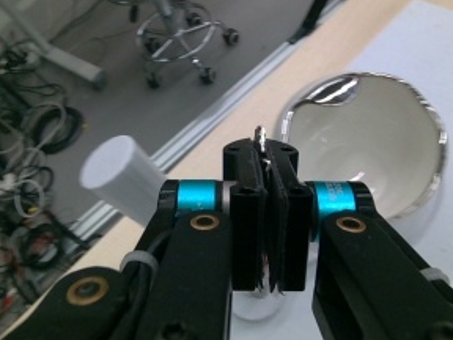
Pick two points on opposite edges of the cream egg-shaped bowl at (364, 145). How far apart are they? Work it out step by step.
Actual size: about 12.6 cm
Edges: (295, 96), (441, 179)
Size in pixels = sqrt((441 - 295)^2 + (179 - 96)^2) = 168 px
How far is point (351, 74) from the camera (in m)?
0.266
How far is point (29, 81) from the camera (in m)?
1.601
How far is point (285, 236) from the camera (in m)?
0.081
